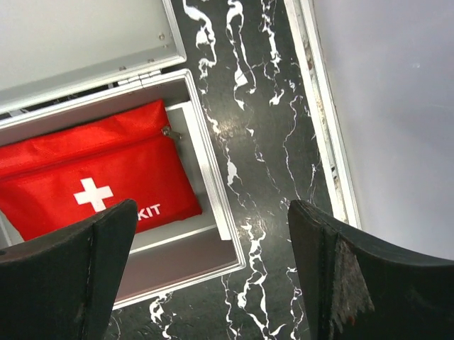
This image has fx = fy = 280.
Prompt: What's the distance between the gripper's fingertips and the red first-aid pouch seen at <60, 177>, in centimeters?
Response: 18.9 centimeters.

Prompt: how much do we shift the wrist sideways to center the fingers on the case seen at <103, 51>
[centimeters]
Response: 8.6 centimeters to the left.

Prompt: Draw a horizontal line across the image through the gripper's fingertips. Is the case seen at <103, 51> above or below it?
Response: Above.

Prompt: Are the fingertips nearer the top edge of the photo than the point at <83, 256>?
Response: Yes.

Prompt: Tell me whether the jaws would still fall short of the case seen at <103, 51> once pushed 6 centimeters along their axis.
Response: Yes.

